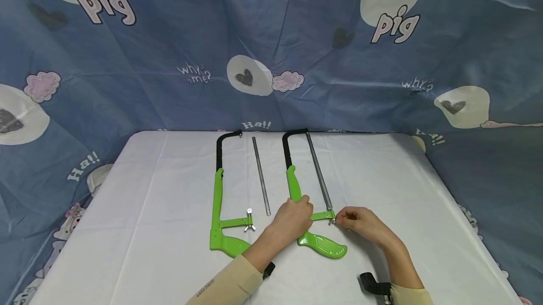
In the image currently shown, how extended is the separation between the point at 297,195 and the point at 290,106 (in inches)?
11.15

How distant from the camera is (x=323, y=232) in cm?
49.7

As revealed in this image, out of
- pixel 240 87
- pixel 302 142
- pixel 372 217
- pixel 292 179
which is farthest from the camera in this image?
pixel 302 142

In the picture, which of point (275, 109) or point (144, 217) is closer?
point (144, 217)

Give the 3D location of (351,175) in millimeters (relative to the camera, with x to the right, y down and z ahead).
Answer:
(228, 78, 620)

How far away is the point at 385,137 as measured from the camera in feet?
2.44

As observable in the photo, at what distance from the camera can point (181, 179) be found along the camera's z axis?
1.884ft

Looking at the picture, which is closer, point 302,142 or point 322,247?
point 322,247

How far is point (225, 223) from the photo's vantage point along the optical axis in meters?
0.50

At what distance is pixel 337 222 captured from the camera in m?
0.51

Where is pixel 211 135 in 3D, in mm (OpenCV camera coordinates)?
(-226, -66, 702)

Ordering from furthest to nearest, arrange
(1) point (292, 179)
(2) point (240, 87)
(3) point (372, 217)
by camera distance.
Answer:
(1) point (292, 179) → (2) point (240, 87) → (3) point (372, 217)

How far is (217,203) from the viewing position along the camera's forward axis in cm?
53.0

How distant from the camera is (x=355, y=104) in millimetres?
629

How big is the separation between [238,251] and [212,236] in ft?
0.25

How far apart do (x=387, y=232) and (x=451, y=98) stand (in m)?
0.40

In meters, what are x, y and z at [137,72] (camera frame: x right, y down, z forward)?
(-0.358, -0.227, 0.520)

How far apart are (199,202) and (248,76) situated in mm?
385

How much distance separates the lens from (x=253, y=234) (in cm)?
49.4

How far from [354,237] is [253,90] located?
0.49m

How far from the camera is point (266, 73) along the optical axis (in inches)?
19.29

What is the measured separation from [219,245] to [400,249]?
37.7 cm

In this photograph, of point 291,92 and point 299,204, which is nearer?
point 299,204
